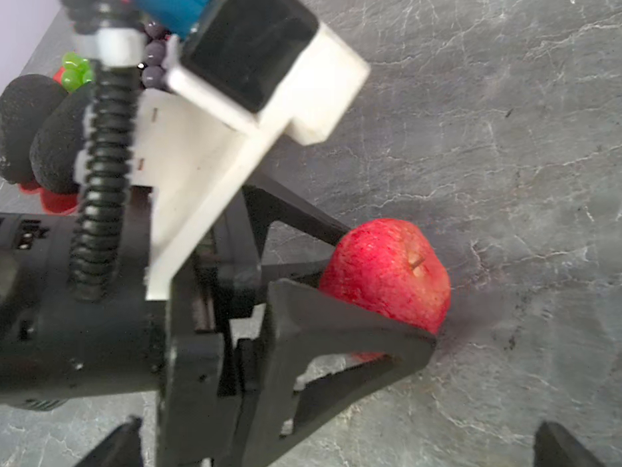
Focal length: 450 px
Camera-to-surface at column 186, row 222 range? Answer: 13.1 centimeters.
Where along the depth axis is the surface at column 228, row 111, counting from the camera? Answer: 11.8 centimeters.
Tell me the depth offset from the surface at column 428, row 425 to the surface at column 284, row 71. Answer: -8.4 centimeters.
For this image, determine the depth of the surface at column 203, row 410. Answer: 13.3 centimeters.
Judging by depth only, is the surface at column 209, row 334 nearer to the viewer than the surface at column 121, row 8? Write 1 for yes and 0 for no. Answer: 0
